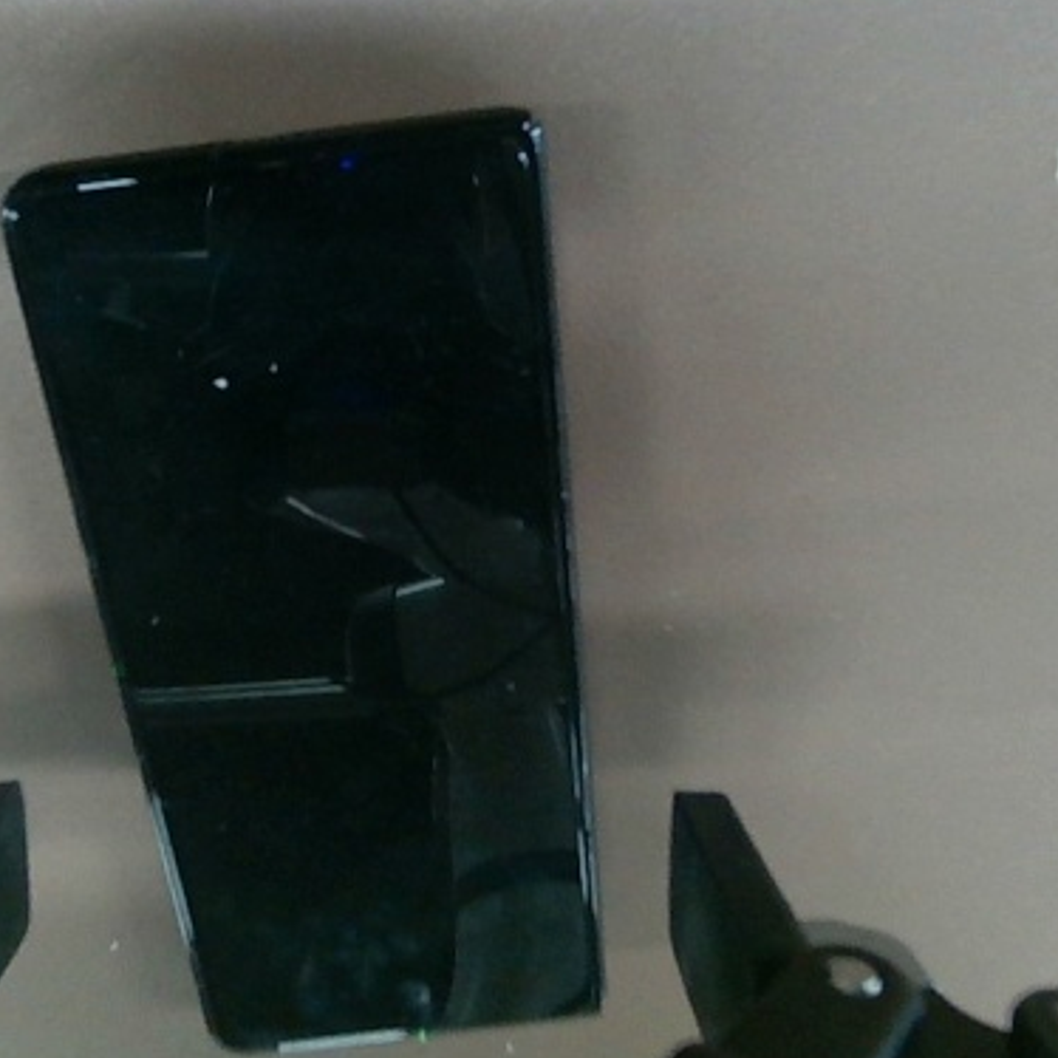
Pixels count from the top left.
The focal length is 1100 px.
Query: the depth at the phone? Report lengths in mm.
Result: 145
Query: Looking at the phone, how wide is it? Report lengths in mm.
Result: 70
